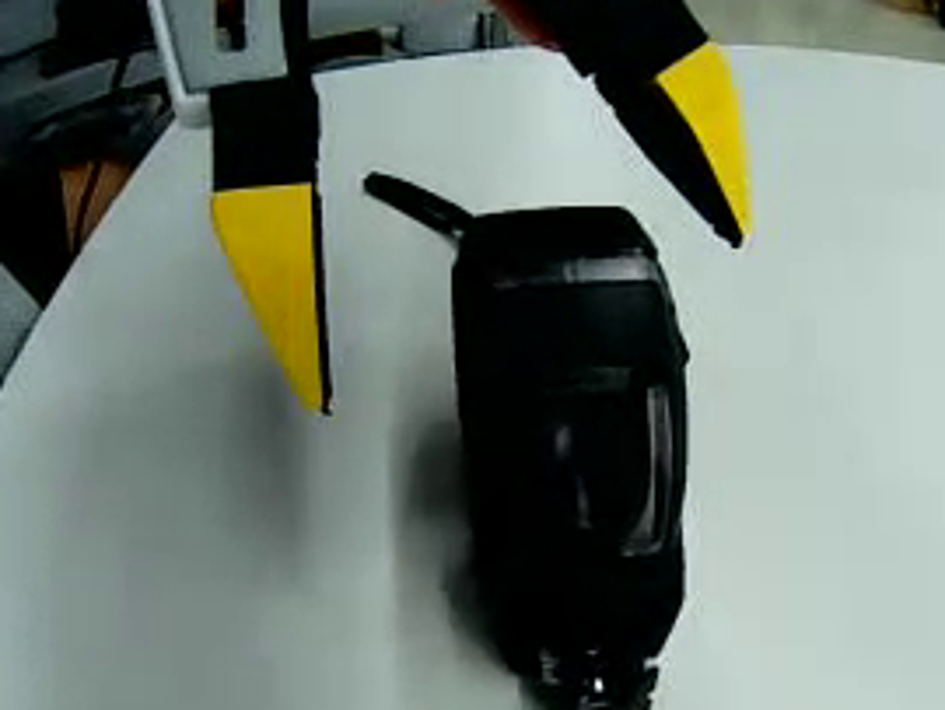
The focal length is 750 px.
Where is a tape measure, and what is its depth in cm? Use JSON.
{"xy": [572, 438], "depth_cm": 13.5}
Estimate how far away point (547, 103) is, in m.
0.406
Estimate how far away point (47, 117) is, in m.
0.856
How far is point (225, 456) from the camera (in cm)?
21.9
